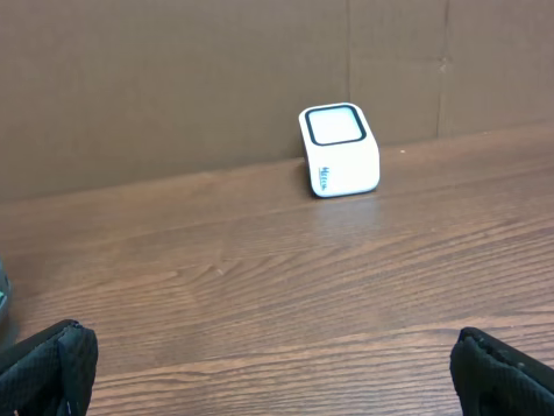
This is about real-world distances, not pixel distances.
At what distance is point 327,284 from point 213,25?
0.401 meters

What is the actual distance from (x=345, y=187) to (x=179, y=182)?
0.267 m

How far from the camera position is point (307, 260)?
391 mm

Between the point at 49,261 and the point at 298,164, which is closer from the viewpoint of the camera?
the point at 49,261

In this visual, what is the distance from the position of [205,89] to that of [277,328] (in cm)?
39.8

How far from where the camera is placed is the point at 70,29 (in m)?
0.527

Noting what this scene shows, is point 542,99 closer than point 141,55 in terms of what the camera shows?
No

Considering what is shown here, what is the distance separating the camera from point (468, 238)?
1.280 ft

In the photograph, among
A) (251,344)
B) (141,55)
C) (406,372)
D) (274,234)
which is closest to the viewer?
(406,372)

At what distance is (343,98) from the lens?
1.951 feet

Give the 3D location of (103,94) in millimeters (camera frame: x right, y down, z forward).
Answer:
(-266, -173, 572)

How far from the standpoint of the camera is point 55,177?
63.2 cm

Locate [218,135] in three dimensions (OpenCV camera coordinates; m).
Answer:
(-0.095, -0.117, 0.613)

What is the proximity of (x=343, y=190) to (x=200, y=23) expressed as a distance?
12.20 inches

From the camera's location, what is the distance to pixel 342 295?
1.120 feet

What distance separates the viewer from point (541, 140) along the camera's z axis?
57.0 cm

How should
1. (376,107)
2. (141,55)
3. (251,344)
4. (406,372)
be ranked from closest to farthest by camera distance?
(406,372), (251,344), (141,55), (376,107)

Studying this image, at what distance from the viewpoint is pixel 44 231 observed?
20.28 inches

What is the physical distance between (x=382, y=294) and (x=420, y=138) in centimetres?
38.5

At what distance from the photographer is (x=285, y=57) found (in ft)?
1.840

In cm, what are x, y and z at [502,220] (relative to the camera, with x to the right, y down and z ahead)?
(24.3, 1.4, 40.9)

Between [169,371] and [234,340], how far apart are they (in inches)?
2.18

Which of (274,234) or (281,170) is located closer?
(274,234)
